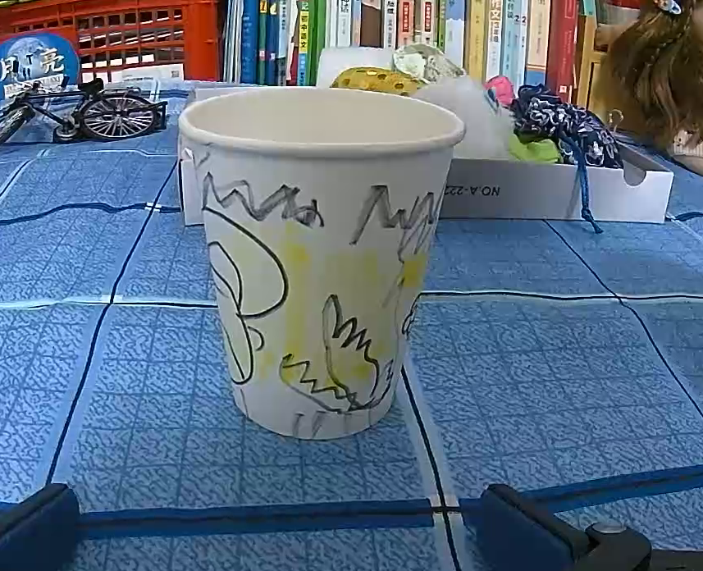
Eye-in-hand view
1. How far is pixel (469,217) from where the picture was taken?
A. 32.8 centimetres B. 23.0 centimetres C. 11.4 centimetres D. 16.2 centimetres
A. 32.8 centimetres
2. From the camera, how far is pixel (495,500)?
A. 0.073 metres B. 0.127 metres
B. 0.127 metres
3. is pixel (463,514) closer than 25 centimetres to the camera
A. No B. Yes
B. Yes
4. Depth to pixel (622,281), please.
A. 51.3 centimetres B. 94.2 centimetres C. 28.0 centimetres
C. 28.0 centimetres
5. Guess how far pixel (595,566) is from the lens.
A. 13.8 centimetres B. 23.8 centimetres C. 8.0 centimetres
C. 8.0 centimetres
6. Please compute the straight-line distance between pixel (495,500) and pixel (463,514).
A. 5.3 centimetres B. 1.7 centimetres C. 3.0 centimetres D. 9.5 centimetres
C. 3.0 centimetres
